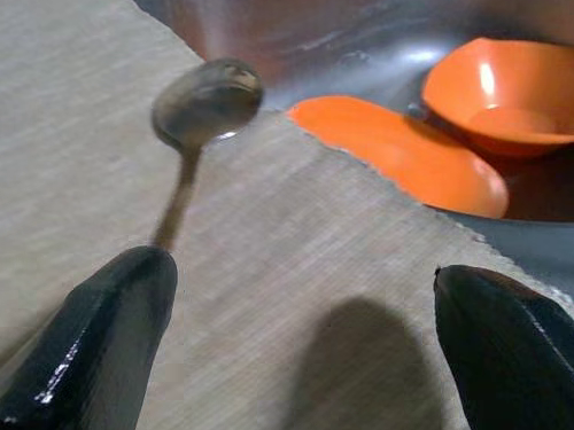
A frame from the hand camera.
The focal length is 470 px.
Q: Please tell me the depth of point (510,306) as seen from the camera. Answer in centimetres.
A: I'd say 7.7 cm.
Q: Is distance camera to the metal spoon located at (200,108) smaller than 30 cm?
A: Yes
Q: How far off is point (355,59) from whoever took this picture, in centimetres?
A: The depth is 54.0 cm.
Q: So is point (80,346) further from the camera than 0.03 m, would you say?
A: Yes
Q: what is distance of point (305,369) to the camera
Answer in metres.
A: 0.110 m, roughly.
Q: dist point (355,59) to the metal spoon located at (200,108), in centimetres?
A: Looks like 39.3 cm.
